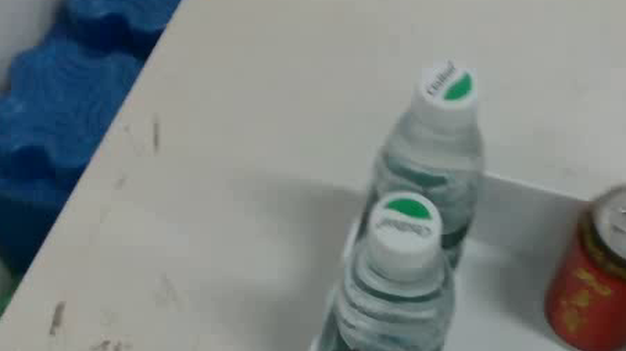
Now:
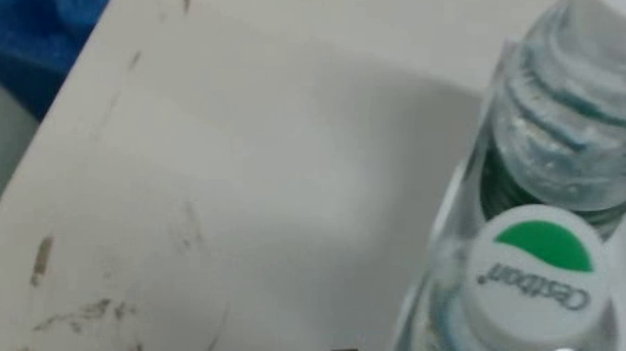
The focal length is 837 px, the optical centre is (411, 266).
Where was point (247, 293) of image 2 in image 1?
[211, 330]
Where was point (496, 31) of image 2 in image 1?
[371, 157]
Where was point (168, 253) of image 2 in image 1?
[151, 307]
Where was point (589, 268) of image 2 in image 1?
[430, 218]
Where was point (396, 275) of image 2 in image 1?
[315, 311]
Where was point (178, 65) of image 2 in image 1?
[152, 185]
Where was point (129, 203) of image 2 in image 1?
[121, 276]
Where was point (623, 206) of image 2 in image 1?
[457, 234]
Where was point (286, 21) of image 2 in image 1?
[227, 155]
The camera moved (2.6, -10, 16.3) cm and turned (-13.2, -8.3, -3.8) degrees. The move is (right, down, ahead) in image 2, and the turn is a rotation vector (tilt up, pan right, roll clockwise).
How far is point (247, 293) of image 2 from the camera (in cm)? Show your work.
Same point in image 1: (211, 330)
Lens distortion: small
With the camera's turn undone = (211, 330) rotated by (13.2, 8.3, 3.8) degrees = (337, 127)
Shift in y = 127 - 293 = -166 px
Pixels from centre = 127 - 266 = -139 px
Depth = (focal length * move down - pixels from centre * move ahead) / shift = (837 * (-10) - (-139) * 16.3) / (-166) = (-8370 - (-2265.7)) / (-166) = -6104.3 / (-166) = 36.8 cm
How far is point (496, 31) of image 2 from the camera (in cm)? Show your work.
Same point in image 1: (371, 157)
Lens distortion: small
With the camera's turn undone = (371, 157) rotated by (13.2, 8.3, 3.8) degrees = (509, -49)
Shift in y = -49 - 31 = -80 px
Pixels from centre = -49 - 266 = -315 px
Depth = (focal length * move down - pixels from centre * move ahead) / shift = (837 * (-10) - (-315) * 16.3) / (-80) = (-8370 - (-5134.5)) / (-80) = -3235.5 / (-80) = 40.4 cm
